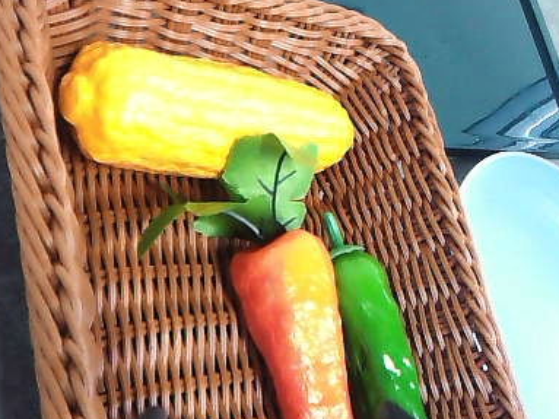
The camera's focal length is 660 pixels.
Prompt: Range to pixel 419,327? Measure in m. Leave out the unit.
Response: 0.298

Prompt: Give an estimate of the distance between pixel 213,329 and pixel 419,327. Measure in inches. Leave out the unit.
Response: 3.8

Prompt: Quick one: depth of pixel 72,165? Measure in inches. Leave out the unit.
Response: 10.2

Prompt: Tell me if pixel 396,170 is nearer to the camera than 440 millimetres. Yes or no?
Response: Yes

